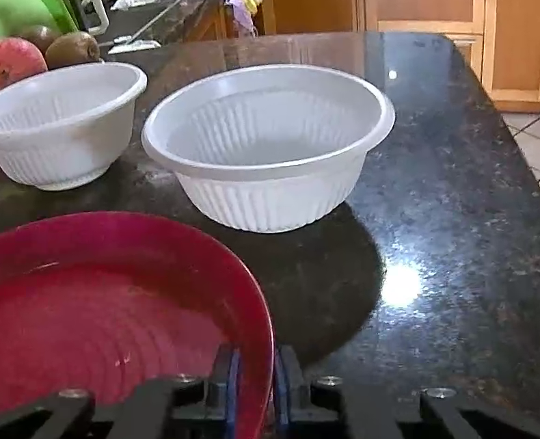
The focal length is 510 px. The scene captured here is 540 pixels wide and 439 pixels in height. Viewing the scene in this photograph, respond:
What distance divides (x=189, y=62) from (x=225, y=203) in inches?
12.90

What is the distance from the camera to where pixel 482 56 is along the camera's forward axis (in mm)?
2309

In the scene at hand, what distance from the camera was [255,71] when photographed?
0.976ft

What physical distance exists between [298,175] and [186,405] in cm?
13.5

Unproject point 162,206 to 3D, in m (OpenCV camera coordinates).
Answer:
(-0.064, -0.008, 0.299)

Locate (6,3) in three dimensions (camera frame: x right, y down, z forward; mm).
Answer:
(-334, -280, 547)

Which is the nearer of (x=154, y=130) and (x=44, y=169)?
(x=154, y=130)

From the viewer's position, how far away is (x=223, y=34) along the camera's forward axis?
1.758 meters

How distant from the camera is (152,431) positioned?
0.073m

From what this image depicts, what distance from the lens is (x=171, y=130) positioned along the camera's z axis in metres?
0.267

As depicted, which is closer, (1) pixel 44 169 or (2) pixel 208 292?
(2) pixel 208 292

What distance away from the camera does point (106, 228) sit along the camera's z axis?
0.672 ft

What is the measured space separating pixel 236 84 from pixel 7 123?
0.568ft

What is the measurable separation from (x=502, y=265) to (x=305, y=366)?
10.8 cm

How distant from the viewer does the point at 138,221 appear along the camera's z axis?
200 millimetres

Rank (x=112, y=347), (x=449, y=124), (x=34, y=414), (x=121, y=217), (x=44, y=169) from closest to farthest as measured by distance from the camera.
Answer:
(x=34, y=414) < (x=112, y=347) < (x=121, y=217) < (x=44, y=169) < (x=449, y=124)

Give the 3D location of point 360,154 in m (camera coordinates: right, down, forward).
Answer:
(0.039, -0.028, 0.215)

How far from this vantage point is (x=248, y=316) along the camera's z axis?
0.159m

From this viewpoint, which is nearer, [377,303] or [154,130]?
[377,303]

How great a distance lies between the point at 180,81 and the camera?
466 millimetres

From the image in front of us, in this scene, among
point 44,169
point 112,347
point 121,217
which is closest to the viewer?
point 112,347

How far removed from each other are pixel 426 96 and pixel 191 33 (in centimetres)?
111.7

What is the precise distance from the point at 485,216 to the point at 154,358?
0.616 feet
